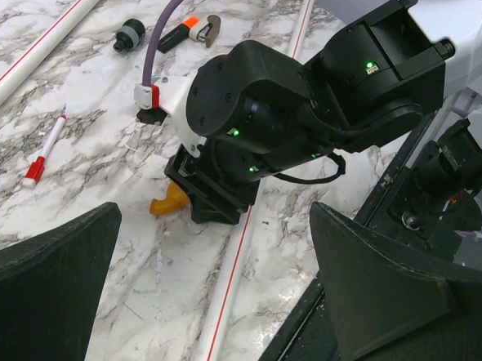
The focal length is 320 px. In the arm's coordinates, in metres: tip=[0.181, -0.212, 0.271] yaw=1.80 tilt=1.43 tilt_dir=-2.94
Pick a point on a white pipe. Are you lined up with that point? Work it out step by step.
White pipe: at (3, 86)
Spot straight below the gripper: (177, 302)
Error right in the image: about -0.260 m
Error up in the image: about 0.261 m
Image right, in the arm's axes = (cos(yaw), sin(yaw)) = (cos(1.80), sin(1.80)) = (-0.227, 0.974)
Image up, in the arm's axes = (-sin(yaw), cos(yaw)) = (-0.974, -0.227)
Move = error right * image right + error up * image up = -0.260 * (-0.227, 0.974) + 0.261 * (-0.974, -0.227) = (-0.195, -0.312) m
Target = tip + move = (0.181, -0.212) + (-0.195, -0.312) = (-0.014, -0.524) m
Distance to move = sqrt((-0.195)^2 + (-0.312)^2) = 0.368 m
Lined up (within 0.02 m)? 0.368 >= 0.02, so no
